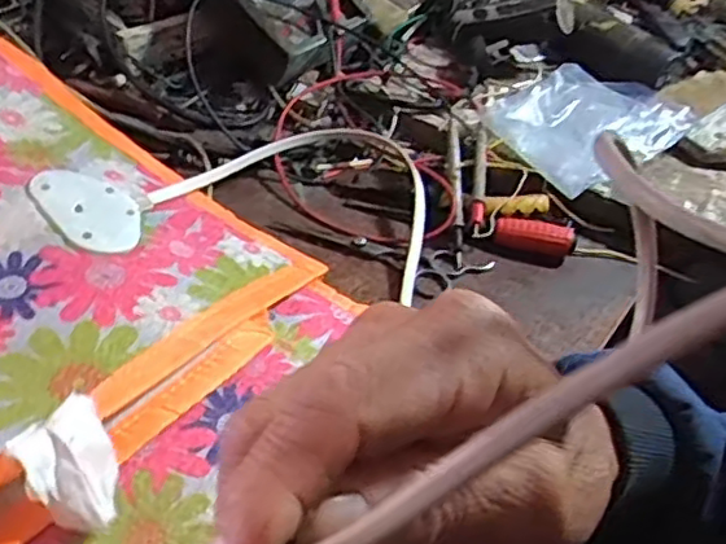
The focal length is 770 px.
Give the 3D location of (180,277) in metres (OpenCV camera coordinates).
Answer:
(-0.108, 0.003, 0.459)

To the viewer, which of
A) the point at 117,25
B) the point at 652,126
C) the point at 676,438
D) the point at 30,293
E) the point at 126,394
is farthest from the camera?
the point at 117,25

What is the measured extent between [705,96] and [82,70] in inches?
21.20

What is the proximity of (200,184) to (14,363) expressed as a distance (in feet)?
0.681

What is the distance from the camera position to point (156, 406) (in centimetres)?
39.9

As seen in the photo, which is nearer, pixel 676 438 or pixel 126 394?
pixel 676 438

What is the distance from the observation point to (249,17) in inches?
25.43

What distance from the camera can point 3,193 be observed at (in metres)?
0.471

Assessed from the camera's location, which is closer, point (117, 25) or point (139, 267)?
point (139, 267)

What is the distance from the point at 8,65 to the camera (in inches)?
22.60

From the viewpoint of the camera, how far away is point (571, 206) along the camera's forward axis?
0.597m

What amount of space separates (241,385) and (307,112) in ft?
1.029

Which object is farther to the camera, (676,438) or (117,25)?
(117,25)

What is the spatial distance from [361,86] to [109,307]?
341 millimetres

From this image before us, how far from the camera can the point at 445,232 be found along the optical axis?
0.570 metres

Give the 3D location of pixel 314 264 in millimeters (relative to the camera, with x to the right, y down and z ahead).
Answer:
(-33, -5, 522)

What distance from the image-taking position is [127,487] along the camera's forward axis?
372 mm

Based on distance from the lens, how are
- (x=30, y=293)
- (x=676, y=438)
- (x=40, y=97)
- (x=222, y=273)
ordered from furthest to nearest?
(x=40, y=97), (x=222, y=273), (x=30, y=293), (x=676, y=438)

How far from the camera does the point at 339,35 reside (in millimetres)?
673

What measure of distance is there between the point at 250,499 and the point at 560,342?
0.392 m

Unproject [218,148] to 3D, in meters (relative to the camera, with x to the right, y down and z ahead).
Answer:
(-0.112, -0.096, 0.602)

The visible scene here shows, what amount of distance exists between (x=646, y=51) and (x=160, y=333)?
520mm

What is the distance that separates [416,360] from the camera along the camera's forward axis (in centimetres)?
17.3
